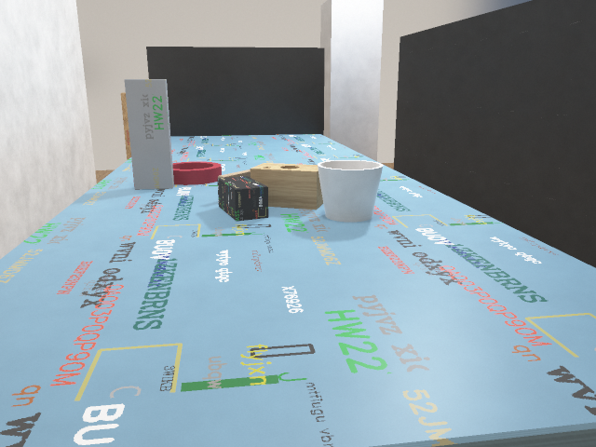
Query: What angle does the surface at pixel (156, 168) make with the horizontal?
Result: 90°
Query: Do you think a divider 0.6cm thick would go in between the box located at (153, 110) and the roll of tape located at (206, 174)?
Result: yes
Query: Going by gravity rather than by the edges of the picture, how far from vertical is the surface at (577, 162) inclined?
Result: 0°
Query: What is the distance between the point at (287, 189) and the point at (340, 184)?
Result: 10.3cm
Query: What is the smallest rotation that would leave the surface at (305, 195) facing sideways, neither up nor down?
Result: 0°
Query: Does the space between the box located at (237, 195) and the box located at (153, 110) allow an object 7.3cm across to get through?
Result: yes
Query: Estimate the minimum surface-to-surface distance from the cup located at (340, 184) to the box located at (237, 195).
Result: 6.4cm
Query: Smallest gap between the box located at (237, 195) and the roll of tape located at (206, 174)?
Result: 17.0cm
